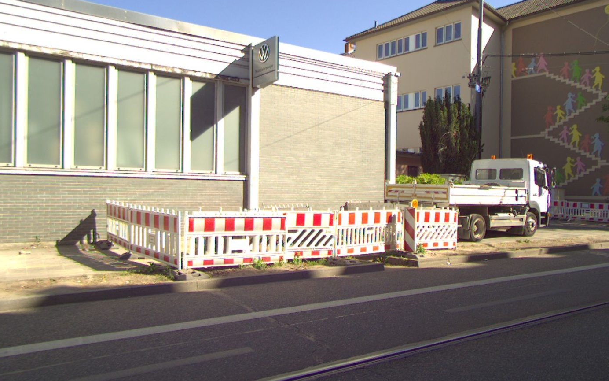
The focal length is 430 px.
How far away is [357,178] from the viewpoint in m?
15.8

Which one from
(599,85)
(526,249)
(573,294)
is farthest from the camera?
(599,85)

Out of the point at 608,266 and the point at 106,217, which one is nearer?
the point at 608,266

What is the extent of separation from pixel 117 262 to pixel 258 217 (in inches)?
112

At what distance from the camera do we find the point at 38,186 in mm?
9912

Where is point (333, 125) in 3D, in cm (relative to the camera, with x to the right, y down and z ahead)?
(97, -216, 1512)

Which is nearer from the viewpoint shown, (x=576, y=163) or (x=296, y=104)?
(x=296, y=104)

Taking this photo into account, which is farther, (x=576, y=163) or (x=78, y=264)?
(x=576, y=163)

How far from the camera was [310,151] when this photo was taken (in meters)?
14.5

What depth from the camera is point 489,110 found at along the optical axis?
33379mm

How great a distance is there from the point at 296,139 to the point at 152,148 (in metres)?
4.71

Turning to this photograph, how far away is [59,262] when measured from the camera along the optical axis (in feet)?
25.6

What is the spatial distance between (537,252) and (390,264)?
4.54 m

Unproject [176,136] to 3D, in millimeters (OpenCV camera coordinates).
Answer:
(-3635, -1457, 11953)

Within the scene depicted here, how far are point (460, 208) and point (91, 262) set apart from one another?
1134 centimetres

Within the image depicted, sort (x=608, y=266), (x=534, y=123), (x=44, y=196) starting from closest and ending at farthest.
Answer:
(x=608, y=266) < (x=44, y=196) < (x=534, y=123)

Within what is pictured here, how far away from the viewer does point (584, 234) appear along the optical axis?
51.2 feet

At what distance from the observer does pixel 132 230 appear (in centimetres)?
871

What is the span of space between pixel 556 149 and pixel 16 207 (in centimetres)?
3294

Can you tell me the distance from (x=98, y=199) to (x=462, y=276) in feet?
28.3

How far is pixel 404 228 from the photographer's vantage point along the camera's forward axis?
10.5 m

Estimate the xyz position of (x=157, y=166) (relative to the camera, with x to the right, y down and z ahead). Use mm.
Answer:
(-4053, -645, 11634)

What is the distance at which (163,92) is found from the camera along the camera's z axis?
38.5 feet
